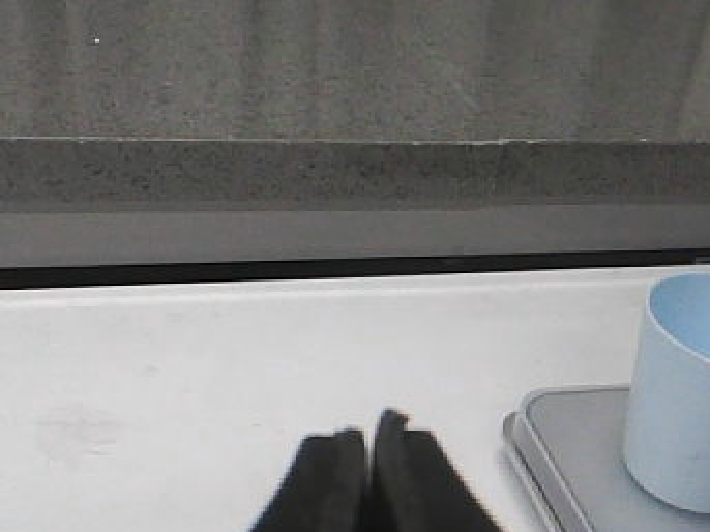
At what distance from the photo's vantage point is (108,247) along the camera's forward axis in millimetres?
601

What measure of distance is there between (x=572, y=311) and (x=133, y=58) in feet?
1.074

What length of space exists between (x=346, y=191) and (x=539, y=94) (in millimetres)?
177

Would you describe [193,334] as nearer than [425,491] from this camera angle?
No

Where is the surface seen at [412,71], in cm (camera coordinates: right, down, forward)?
(4.1, -13.6, 70.8)

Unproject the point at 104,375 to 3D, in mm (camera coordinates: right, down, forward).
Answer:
(-130, 57, 531)

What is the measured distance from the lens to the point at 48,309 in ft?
1.894

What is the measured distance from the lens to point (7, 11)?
0.719 metres

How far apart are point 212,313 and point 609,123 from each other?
0.287 m

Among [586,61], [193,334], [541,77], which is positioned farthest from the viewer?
[586,61]

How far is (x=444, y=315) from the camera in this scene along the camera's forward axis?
0.619 m

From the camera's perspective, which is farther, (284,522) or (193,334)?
(193,334)

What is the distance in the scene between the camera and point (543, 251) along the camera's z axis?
68.5 cm

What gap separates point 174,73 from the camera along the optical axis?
65.2 centimetres

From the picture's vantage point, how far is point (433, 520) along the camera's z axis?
0.318 ft

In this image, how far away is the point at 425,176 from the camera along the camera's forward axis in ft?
2.001

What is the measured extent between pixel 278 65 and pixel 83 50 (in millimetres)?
127

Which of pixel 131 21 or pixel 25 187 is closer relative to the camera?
pixel 25 187

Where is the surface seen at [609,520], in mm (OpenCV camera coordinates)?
(107, 107, 428)

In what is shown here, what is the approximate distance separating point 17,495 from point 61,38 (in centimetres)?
34.4

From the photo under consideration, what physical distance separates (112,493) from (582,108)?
1.317 ft

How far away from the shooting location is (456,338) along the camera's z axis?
599mm

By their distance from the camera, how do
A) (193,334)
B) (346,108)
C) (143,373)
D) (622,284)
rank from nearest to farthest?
(143,373), (193,334), (346,108), (622,284)
